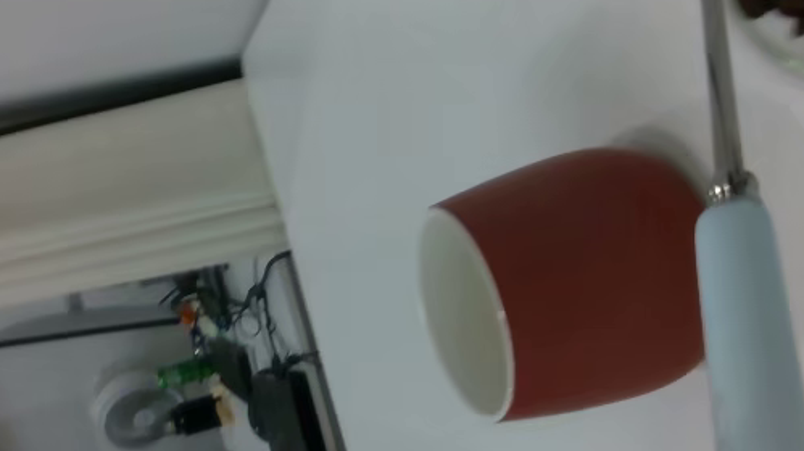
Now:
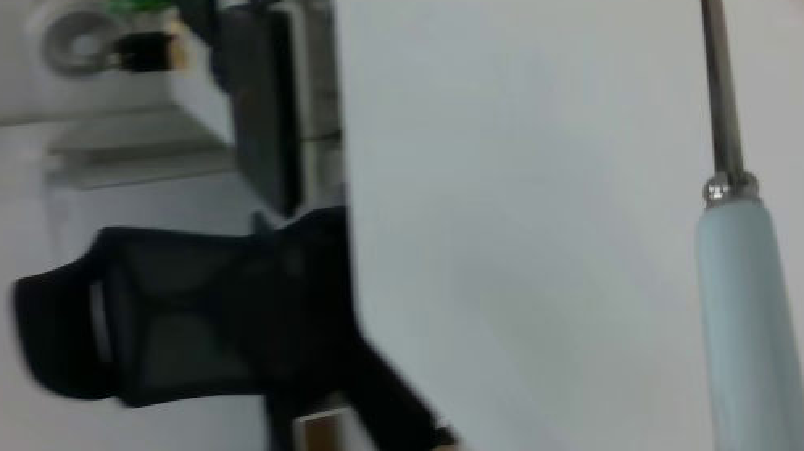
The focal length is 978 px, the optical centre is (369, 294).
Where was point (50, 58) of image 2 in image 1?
[113, 435]
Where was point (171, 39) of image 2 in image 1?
[218, 400]
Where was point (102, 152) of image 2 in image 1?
out of view
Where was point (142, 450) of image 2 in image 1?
out of view
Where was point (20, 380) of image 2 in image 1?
out of view
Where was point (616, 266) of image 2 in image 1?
out of view
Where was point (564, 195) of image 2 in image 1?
out of view
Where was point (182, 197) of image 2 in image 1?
out of view
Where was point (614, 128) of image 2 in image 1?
out of view
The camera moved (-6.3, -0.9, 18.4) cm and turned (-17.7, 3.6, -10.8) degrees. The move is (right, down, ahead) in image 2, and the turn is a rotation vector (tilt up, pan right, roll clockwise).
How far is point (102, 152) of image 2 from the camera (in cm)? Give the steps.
In image 1: out of view, so can't triangulate
Estimated depth ≈ 299.0 cm
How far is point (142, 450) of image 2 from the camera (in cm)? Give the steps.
In image 1: out of view, so can't triangulate
Estimated depth ≈ 309.1 cm
